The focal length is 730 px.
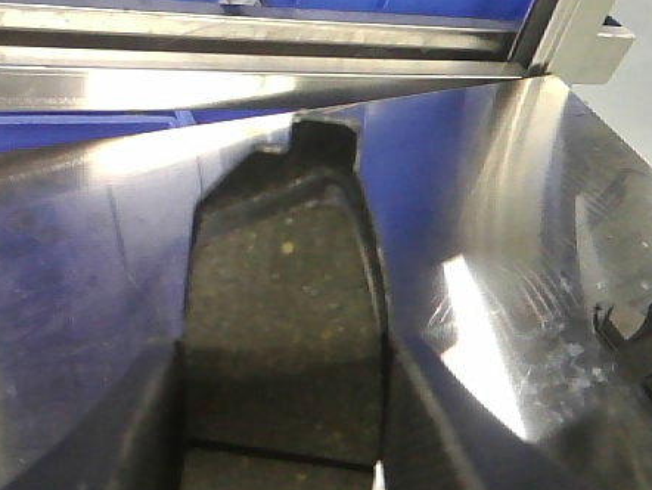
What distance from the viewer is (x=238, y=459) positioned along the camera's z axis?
0.11 m

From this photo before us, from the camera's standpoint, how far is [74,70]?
0.55 m

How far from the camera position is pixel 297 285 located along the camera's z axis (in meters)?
0.11

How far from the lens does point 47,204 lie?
517mm

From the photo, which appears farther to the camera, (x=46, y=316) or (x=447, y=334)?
(x=447, y=334)

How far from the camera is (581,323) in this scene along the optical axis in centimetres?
52.7

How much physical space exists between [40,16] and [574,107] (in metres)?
0.51

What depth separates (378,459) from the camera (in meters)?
0.12

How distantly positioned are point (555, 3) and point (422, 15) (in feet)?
0.44

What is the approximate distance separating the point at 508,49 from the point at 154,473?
2.516ft

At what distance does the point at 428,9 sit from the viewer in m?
0.77

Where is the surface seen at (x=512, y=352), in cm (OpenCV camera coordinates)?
(12.4, 7.1, 49.9)

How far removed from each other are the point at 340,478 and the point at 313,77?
1.913 ft

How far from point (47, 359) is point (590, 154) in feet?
1.64

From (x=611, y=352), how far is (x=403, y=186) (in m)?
0.20

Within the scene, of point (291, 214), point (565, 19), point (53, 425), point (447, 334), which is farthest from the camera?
point (565, 19)

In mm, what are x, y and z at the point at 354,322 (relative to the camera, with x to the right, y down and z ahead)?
(4, 12, 112)

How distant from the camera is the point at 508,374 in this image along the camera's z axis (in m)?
0.49

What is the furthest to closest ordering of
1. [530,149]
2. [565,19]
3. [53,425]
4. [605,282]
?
[565,19], [530,149], [605,282], [53,425]

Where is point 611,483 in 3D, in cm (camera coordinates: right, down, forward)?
(16.6, 13.8, 44.6)

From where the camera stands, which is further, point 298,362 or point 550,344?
point 550,344

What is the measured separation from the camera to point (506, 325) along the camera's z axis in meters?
0.51
